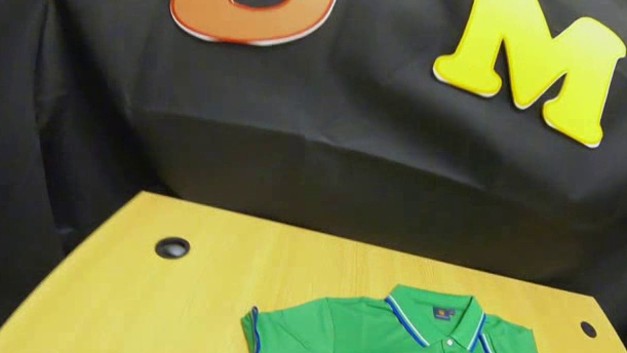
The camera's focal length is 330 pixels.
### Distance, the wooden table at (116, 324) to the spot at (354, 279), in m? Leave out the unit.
0.324

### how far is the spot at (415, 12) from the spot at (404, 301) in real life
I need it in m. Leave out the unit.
0.464

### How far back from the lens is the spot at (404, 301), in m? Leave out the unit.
0.403

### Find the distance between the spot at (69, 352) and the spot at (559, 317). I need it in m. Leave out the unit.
0.770

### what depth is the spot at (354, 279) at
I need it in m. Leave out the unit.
0.443

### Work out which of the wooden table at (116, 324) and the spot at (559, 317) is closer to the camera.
wooden table at (116, 324)

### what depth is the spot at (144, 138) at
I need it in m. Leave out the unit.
0.499

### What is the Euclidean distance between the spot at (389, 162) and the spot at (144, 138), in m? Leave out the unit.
0.396

